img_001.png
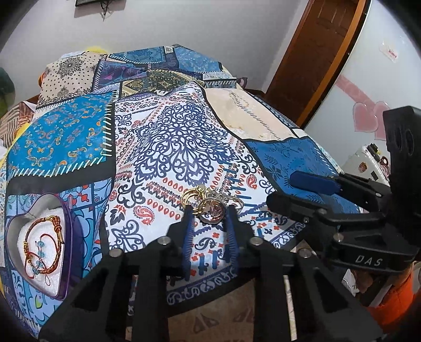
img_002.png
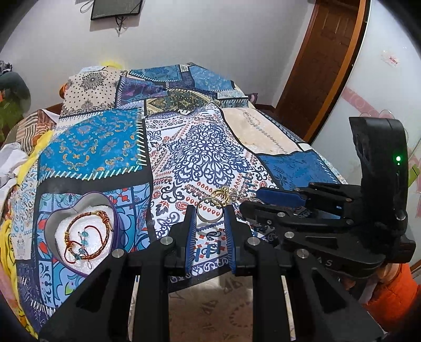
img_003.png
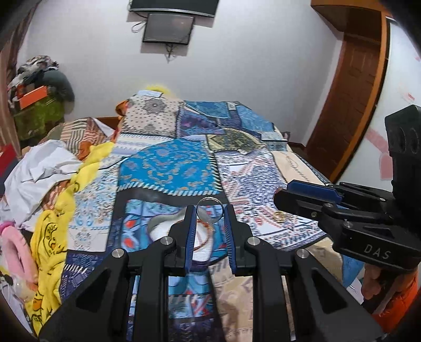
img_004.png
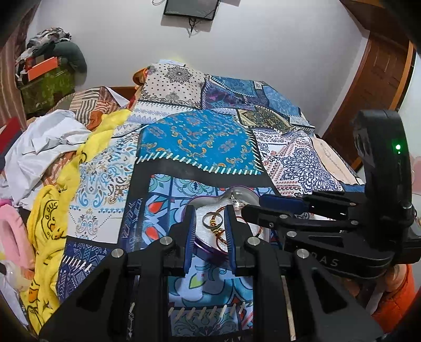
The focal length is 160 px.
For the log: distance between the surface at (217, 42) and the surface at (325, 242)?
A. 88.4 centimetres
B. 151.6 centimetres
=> B
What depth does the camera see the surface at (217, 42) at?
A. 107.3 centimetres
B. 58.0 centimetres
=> A
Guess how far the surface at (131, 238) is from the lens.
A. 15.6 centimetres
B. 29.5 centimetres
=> A
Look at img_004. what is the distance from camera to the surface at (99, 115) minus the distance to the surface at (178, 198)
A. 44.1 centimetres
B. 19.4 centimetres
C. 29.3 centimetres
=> A
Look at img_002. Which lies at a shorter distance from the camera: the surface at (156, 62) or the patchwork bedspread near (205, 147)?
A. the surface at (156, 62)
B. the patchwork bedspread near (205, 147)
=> B
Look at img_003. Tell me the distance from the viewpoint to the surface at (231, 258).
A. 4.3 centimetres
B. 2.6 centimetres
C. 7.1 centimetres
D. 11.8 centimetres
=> C
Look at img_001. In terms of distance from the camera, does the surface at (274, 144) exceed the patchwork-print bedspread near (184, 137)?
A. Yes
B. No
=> A
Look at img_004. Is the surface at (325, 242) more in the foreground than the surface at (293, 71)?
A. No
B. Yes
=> B
